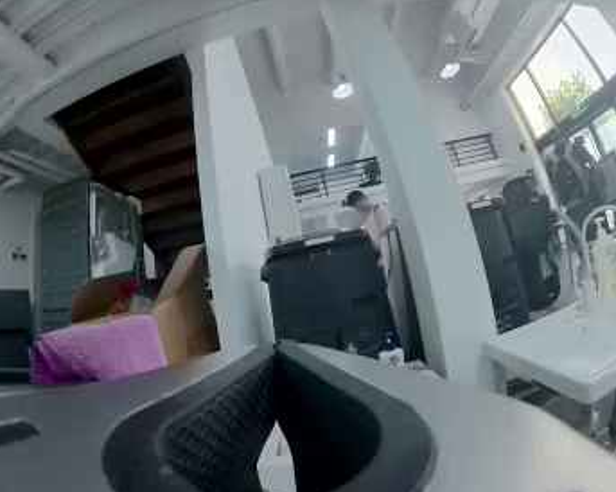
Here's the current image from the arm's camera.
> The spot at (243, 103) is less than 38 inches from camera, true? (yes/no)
no
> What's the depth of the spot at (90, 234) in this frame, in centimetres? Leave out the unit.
129.6
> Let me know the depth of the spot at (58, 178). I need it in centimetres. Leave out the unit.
200.4
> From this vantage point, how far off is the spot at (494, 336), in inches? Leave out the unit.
34.0
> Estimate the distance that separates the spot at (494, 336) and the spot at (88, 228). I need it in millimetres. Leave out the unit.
2012
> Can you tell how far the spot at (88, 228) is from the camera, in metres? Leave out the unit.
1.288
